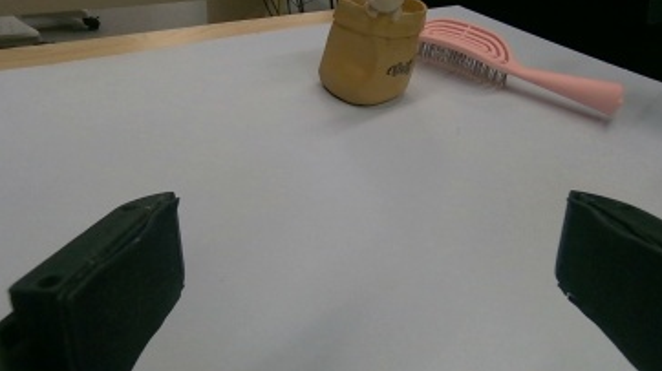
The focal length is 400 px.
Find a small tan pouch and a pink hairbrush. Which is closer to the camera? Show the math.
Small tan pouch: at (372, 46), depth: about 30.7 cm
Pink hairbrush: at (459, 46), depth: about 39.9 cm
Compare the depths: 30.7 < 39.9
Closer: small tan pouch
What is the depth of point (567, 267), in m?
0.088
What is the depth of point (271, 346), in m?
0.165
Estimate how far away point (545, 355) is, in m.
0.179
